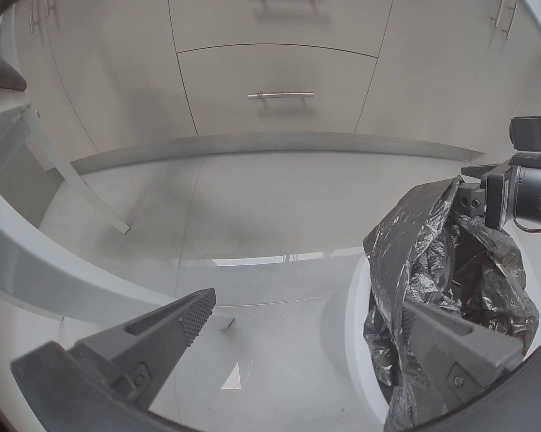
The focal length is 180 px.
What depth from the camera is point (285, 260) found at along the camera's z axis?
1.266 feet

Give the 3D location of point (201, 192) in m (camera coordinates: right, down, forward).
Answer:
(-0.198, -0.066, 0.499)

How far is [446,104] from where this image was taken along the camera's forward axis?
1.081 ft

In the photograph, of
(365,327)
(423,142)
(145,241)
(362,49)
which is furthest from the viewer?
(423,142)

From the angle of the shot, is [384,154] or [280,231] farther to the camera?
[384,154]

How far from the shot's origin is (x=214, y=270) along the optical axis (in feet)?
1.244

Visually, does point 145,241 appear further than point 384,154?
No

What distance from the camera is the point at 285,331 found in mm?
308

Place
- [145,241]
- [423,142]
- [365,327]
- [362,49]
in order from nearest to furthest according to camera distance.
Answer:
1. [365,327]
2. [362,49]
3. [145,241]
4. [423,142]

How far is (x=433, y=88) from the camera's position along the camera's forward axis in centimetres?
30.2

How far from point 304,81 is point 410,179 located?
1.592ft

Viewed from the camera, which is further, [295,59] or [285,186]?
[285,186]

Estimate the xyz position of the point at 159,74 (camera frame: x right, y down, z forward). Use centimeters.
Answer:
(-26.5, -31.3, 30.7)

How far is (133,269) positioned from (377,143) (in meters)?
0.837

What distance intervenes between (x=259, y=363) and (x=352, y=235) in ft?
1.125

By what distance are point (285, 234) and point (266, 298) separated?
15.0cm

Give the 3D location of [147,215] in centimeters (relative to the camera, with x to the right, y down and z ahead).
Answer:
(-34.7, 0.2, 46.1)

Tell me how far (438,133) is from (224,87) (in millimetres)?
702

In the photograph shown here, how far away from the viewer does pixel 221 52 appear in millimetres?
285

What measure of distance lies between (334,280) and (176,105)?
55.3cm

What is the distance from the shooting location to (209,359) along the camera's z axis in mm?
281

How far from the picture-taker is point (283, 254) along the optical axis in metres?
0.394

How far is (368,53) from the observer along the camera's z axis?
0.270 m
